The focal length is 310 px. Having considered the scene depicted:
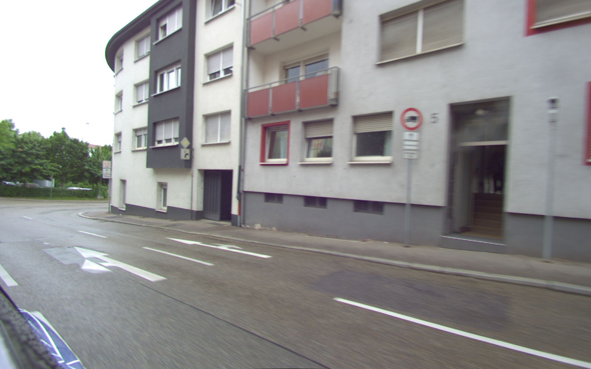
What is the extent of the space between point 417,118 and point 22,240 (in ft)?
41.0

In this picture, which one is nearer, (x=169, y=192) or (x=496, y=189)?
(x=496, y=189)

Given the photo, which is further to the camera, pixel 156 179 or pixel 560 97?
pixel 156 179

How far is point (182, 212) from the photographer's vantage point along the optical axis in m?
15.5

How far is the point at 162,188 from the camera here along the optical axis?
691 inches

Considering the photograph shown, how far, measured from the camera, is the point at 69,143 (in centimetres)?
4814

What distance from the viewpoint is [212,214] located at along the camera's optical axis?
47.4 feet

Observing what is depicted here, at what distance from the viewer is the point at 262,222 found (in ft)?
38.6

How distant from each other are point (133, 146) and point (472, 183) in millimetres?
19299

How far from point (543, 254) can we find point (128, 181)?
21.0m

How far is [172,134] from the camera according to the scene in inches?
630

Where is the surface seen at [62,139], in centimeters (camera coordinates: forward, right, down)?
(4542, -3379, -631)

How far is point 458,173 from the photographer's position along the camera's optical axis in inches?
316

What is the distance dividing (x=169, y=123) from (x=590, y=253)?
650 inches

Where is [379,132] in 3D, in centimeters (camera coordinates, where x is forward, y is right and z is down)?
(886, 256, -143)

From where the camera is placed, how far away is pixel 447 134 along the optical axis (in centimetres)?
749

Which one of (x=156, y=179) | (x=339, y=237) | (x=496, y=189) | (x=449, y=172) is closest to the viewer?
(x=449, y=172)

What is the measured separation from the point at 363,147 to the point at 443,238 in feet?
12.5

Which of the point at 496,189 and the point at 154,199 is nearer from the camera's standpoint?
the point at 496,189

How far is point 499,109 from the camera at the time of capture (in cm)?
709

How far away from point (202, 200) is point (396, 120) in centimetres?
1013

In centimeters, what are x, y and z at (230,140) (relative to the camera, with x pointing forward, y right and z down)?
(1309, -259, -176)

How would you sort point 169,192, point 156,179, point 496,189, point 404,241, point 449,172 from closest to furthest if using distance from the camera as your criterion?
point 449,172
point 404,241
point 496,189
point 169,192
point 156,179
